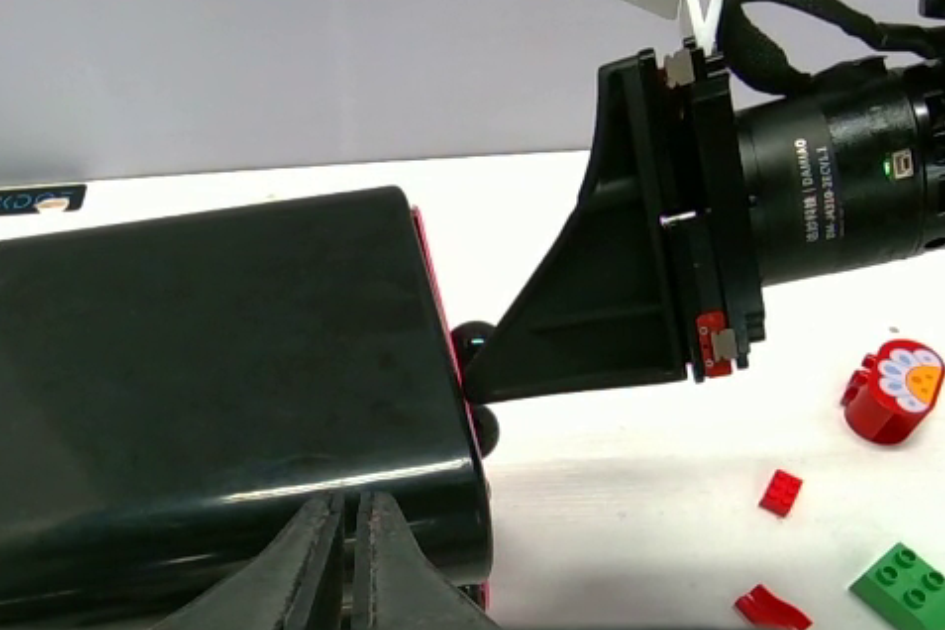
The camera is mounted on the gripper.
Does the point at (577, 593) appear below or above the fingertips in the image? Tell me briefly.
In the image, the point at (577, 593) is below the fingertips.
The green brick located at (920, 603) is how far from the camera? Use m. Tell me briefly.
Approximately 0.394m.
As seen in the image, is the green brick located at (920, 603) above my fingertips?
No.
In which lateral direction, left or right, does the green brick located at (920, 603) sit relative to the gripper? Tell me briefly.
Right, I think.
